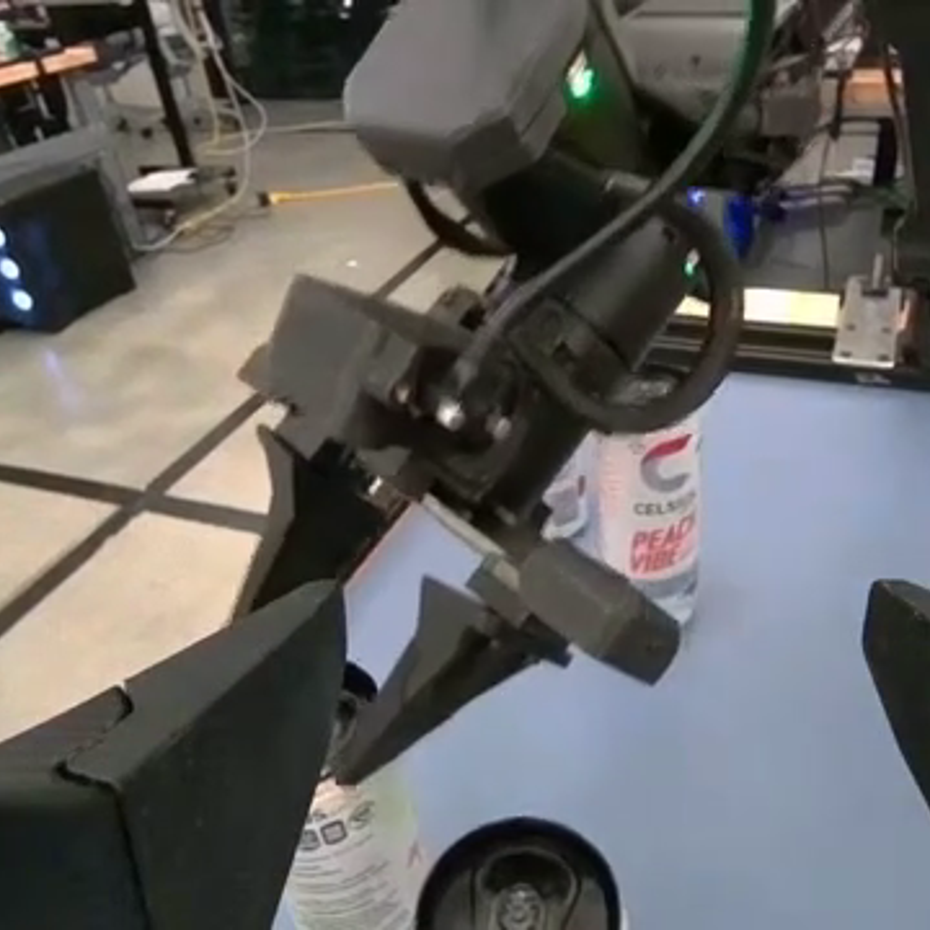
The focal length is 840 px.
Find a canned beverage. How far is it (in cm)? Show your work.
Position in the image: (525, 877)
Opposite edges: (430, 874), (610, 874)
Apparent size = 610 − 430 = 180 px
True size ≈ 5.2 cm
Distance = focal length × true size ÷ apparent size = 840 × 5.2 ÷ 180 = 24.3 cm
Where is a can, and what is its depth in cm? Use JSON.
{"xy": [357, 861], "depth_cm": 31.8}
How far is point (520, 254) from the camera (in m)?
0.25
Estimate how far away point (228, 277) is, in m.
3.20
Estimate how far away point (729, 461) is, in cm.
72.0
